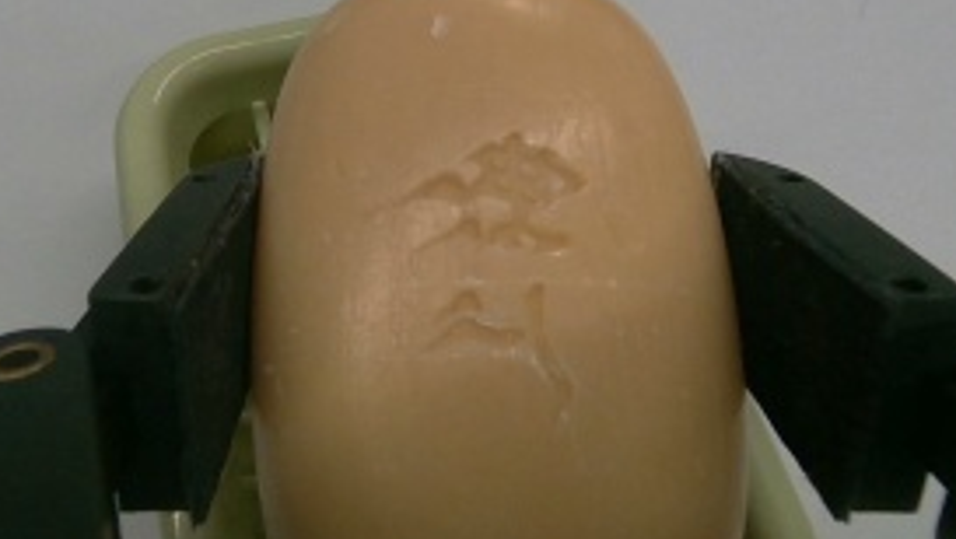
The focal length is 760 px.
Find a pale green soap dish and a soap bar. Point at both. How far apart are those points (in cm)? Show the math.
Pale green soap dish: pixel (197, 106), depth ≈ 13.4 cm
Soap bar: pixel (495, 362), depth ≈ 7.3 cm
Difference across the image ≈ 5.4 cm
Depth difference = 13.4 - 7.3 = 6.1 cm
Total distance = sqrt(difference across the image^2 + depth difference^2) = sqrt(5.4^2 + 6.1^2) = 8.1 cm
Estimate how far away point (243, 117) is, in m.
0.141
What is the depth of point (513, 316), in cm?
7.4
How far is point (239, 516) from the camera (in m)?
0.087
